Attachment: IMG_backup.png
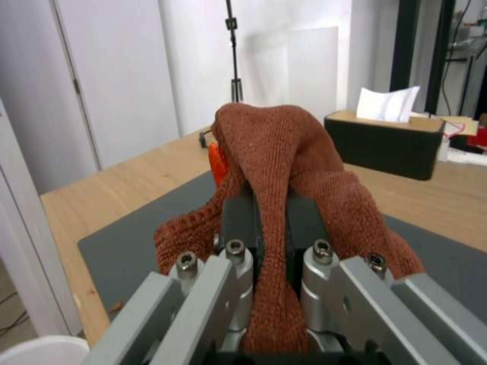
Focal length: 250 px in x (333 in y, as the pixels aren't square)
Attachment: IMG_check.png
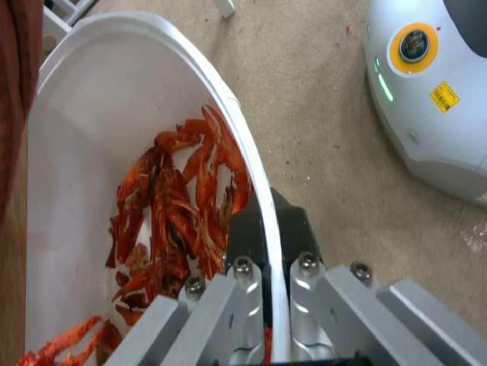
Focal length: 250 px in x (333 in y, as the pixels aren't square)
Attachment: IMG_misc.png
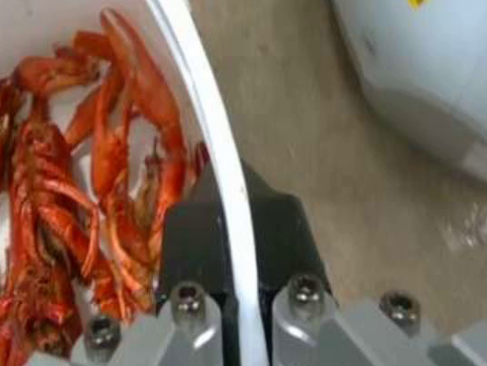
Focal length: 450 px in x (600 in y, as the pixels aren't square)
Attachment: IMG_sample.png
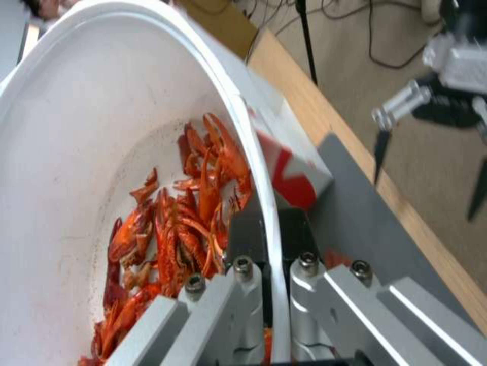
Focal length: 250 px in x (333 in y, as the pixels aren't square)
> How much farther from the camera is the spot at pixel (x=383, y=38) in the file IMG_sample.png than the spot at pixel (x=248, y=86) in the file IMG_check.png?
251 mm
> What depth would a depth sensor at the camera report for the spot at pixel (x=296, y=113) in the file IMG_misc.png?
775 mm
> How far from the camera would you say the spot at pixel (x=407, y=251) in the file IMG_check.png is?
665 mm
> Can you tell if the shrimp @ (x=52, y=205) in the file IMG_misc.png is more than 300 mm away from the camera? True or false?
false
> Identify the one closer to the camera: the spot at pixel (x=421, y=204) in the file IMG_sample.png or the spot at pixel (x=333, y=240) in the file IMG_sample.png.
the spot at pixel (x=333, y=240) in the file IMG_sample.png
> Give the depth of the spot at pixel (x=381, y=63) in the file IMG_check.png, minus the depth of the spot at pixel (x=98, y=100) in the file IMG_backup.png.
-465 mm
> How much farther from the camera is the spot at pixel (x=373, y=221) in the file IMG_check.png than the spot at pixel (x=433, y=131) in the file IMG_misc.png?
94 mm
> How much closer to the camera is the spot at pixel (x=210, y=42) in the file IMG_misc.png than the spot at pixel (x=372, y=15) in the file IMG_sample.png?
425 mm
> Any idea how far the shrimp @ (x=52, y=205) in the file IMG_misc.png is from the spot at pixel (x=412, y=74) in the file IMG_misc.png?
469 mm
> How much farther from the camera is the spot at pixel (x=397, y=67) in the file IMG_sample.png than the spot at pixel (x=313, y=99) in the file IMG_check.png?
297 mm
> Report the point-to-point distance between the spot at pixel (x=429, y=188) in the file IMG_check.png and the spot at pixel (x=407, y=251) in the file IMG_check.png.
137 mm
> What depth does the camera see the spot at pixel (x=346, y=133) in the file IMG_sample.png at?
467 mm
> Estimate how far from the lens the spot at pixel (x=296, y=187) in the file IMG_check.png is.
808 mm
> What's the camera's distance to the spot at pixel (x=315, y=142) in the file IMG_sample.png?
514 mm
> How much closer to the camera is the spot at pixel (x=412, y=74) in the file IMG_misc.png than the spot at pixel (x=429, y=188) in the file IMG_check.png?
104 mm
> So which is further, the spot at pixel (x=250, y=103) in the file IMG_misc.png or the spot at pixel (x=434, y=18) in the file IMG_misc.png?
the spot at pixel (x=250, y=103) in the file IMG_misc.png
